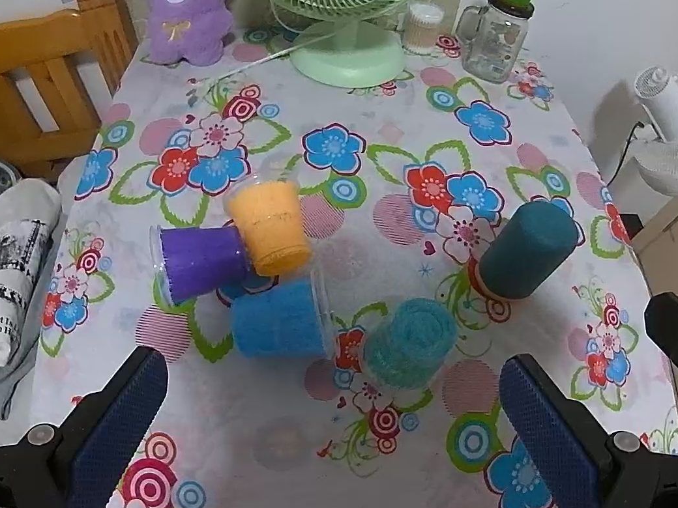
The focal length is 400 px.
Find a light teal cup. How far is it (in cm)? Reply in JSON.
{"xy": [412, 344], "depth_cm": 27.5}
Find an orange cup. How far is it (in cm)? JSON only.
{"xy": [270, 227], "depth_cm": 34.8}
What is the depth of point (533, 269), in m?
0.320
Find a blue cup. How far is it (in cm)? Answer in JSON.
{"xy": [278, 322], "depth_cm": 29.9}
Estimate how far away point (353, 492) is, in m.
0.285
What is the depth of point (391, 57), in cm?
54.9
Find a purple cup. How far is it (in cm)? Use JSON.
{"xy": [203, 263], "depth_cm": 32.6}
